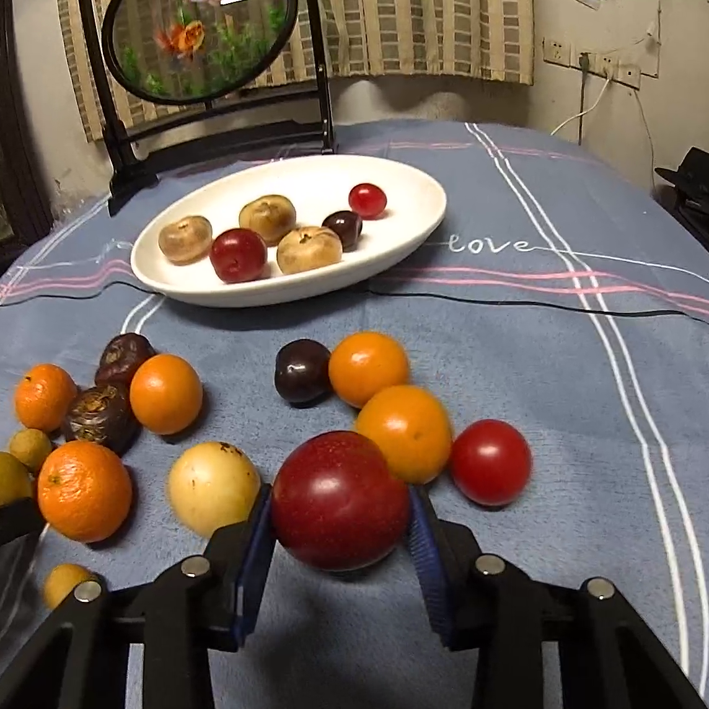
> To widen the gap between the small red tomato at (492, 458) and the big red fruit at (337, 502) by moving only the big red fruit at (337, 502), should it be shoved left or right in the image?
left
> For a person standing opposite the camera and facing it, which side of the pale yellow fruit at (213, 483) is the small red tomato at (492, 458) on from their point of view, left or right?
left
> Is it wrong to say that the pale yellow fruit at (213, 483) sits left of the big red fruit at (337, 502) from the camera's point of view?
no
